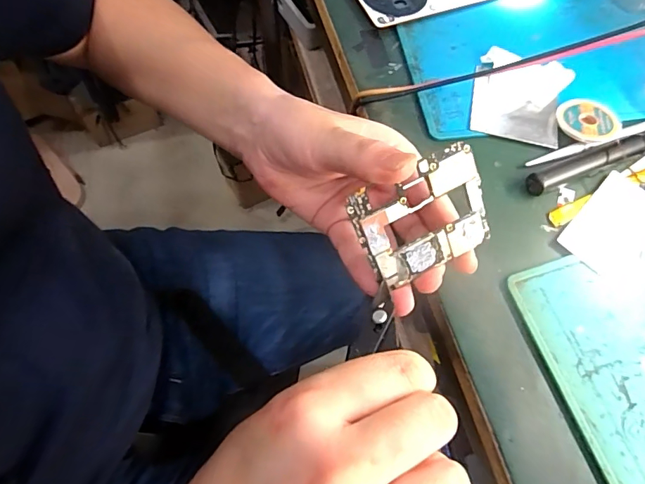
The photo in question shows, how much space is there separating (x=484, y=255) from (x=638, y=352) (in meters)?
0.11

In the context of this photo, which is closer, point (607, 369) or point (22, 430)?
point (607, 369)

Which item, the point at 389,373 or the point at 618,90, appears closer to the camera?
the point at 389,373

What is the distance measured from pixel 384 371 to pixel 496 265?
0.16 metres

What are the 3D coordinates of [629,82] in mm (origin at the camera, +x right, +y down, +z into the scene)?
(256, -133, 361)

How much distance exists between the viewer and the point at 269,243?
1.787 feet

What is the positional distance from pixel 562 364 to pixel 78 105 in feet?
4.11

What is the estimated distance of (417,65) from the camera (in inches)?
14.14

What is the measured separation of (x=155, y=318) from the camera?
0.42 metres

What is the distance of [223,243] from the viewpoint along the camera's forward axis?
0.54 meters

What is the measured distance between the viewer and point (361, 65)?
0.36m

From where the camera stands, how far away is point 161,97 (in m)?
0.34

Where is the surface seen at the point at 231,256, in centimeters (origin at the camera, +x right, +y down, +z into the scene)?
(-10.4, 1.7, 52.1)

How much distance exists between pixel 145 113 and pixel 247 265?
33.19 inches

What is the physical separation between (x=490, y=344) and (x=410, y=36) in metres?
0.26

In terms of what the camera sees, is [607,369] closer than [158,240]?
Yes

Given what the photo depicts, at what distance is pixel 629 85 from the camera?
1.182ft

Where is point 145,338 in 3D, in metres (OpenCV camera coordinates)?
(-0.150, 0.082, 0.386)

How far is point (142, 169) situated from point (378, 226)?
1120 millimetres

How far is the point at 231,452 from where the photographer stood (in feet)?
0.53

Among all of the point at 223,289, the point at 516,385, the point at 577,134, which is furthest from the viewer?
the point at 223,289

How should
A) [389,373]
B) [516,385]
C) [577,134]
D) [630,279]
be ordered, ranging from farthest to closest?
[577,134] → [630,279] → [516,385] → [389,373]

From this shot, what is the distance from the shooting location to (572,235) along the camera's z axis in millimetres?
300
